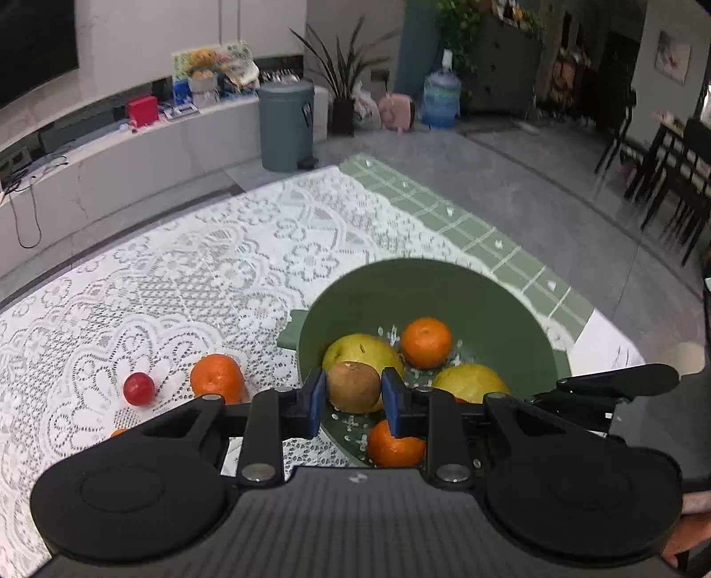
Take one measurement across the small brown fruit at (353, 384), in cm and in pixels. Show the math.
True size ≈ 2.4 cm
Opposite edges: (353, 361), (353, 413)
Size in the image = 413 − 361 = 52 px
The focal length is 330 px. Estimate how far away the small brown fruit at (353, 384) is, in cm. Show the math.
Depth = focal length × true size / size in the image = 330 × 2.4 / 52 = 15.2 cm
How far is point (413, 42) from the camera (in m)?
1.819
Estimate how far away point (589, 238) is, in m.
1.333
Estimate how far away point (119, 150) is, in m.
1.020
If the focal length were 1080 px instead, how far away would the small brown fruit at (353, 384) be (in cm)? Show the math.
Depth = focal length × true size / size in the image = 1080 × 2.4 / 52 = 49.8 cm
